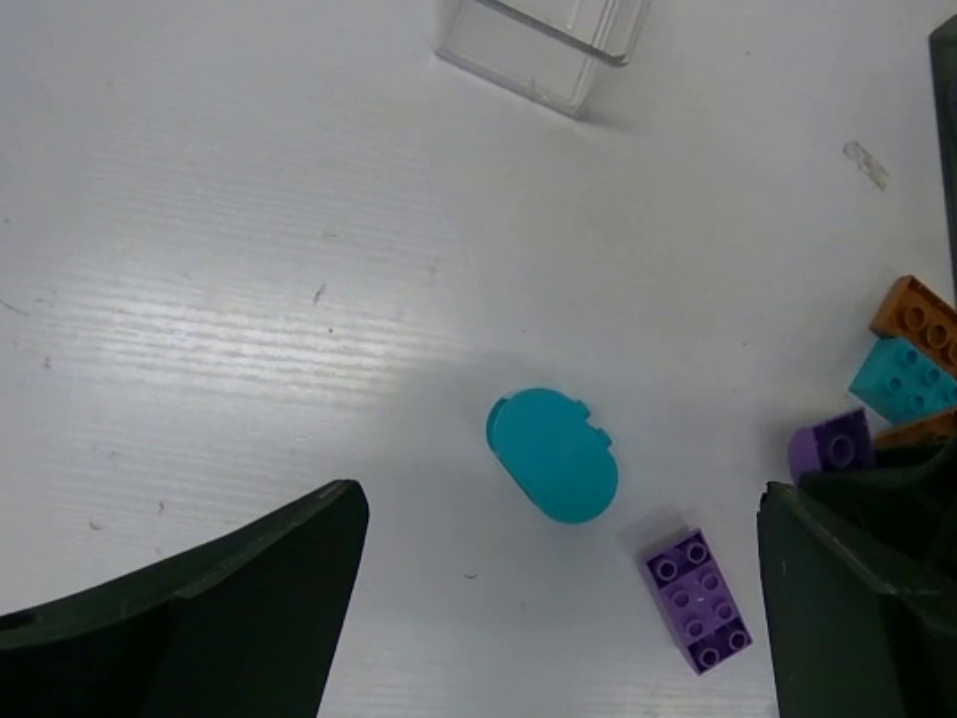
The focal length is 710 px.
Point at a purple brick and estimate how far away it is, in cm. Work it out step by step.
Location: (700, 602)
Edges: (669, 544), (722, 660)
Span in the image = √((722 − 669)² + (660 − 544)²) = 128 px
Real span ≈ 6.2 cm
Distance = focal length × real span ÷ span in the image = 710 × 6.2 ÷ 128 = 34.4 cm
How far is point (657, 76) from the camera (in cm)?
33.3
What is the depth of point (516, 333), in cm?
32.2
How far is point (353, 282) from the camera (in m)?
0.306
